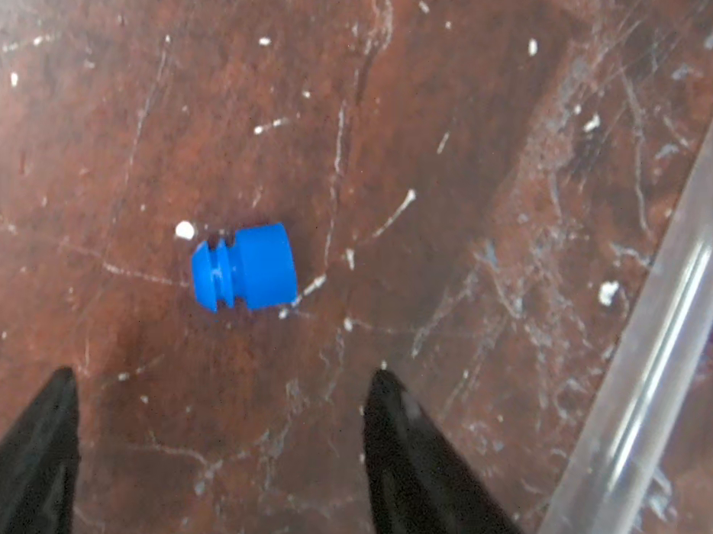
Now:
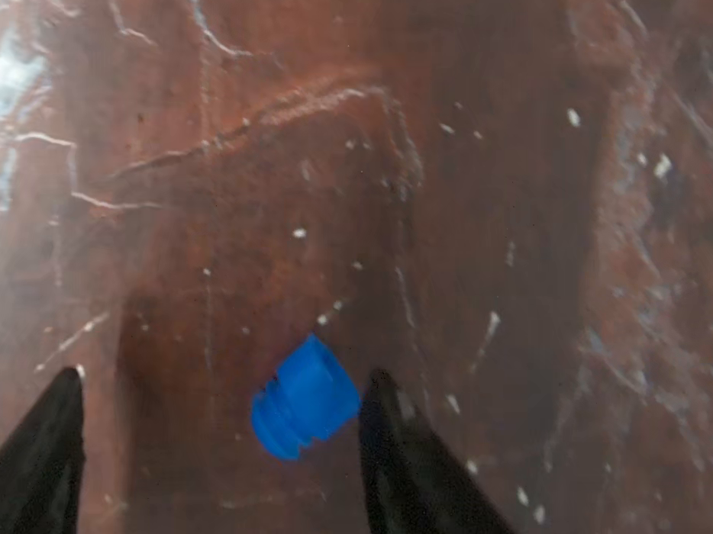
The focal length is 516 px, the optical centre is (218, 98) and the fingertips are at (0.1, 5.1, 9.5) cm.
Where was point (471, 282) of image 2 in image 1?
[401, 154]
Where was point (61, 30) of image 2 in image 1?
out of view
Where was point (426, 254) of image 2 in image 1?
[370, 111]
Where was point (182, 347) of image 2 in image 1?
[120, 99]
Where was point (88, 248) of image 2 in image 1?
out of view
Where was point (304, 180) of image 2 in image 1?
out of view
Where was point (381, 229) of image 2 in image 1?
[338, 70]
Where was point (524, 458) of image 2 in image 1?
[395, 335]
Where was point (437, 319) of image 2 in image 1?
[361, 175]
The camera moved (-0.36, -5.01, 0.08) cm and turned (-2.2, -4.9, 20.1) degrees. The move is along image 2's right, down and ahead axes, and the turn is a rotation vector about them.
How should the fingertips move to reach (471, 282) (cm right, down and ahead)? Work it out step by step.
Match in image 1: (401, 154)
Lens distortion: small
With the camera's turn undone = (401, 154) rotated by (2.2, 4.9, -20.1) degrees = (456, 60)
Shift in y = 60 - 282 = -222 px
Pixels from centre = 60 - 98 = -38 px
Depth = (focal length * move down - pixels from centre * move ahead) / shift = (516 * (-5.01) - (-38) * 0.08) / (-222) = (-2585.16 - (-3.04)) / (-222) = -2582.12 / (-222) = 11.6 cm
Right of the camera ≈ 5.8 cm
Down from the camera ≈ 3.9 cm
Offset = (right, down, depth) - fingertips = (5.8, 3.9, 11.6) - (0.1, 5.1, 9.5) = (5.7, -1.2, 2.1) cm
Would the fingertips close on that exact spot? no
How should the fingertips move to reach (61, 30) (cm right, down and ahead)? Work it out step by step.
Match in image 1: out of view, so can't triangulate
Depth by eye ≈ 11.3 cm
Right of the camera = (x - centre x) * depth / focal length = (61 - 218) * 11.3 / 516 = -3.4 cm
Down from the camera = (y - centre y) * depth / focal length = (30 - 98) * 11.3 / 516 = -1.5 cm
Offset = (right, down, depth) - fingertips = (-3.4, -1.5, 11.3) - (0.1, 5.1, 9.5) = (-3.5, -6.6, 1.8) cm
Would the fingertips close on that exact spot? no
